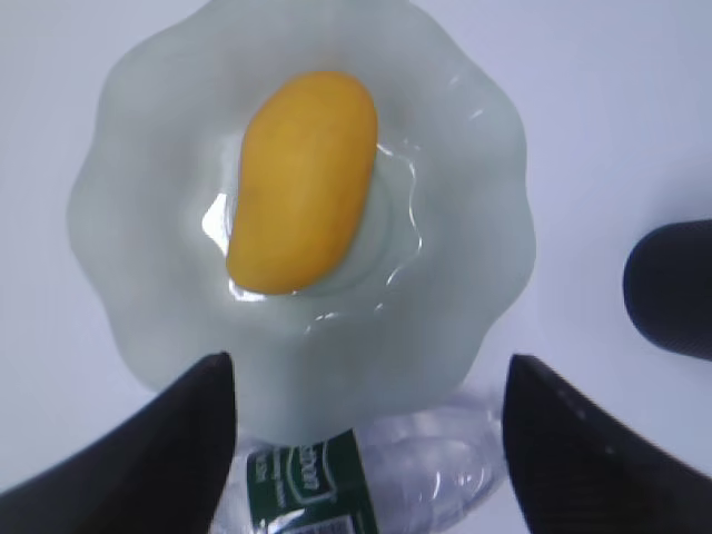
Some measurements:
depth of the spot at (191,63): 26 cm.
measured depth of the spot at (426,244): 31 cm.
the spot at (685,63) compared to the spot at (300,274), nearer: The spot at (300,274).
the spot at (652,371) range from camera: 32 cm.
distance from the spot at (652,371) to the spot at (191,63): 30 cm.
closer to camera (the spot at (112,241) vs the spot at (288,405)): The spot at (112,241).
the spot at (300,274) ↔ the spot at (426,244) distance: 8 cm.
